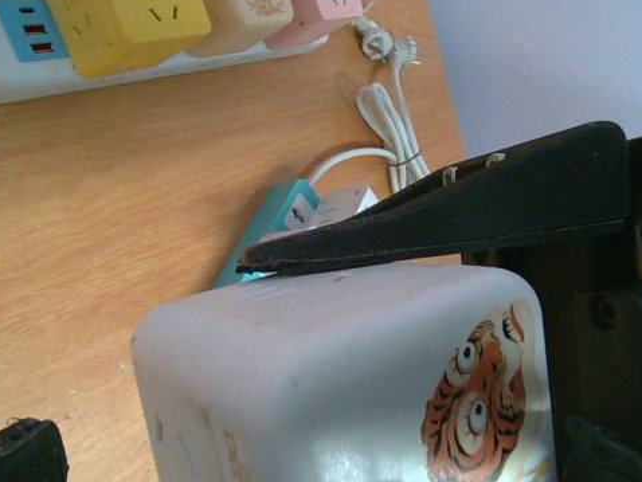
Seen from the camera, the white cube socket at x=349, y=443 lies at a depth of 65 millimetres.
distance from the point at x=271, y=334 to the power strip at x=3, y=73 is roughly 276 millimetres
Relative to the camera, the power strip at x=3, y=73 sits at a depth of 272 millimetres.
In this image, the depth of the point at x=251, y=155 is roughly 437 millimetres.
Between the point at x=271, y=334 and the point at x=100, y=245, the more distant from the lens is the point at x=100, y=245.
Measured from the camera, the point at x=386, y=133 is 555 millimetres away.
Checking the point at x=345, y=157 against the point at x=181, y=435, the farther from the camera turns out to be the point at x=345, y=157.
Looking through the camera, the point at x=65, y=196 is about 315 millimetres away.
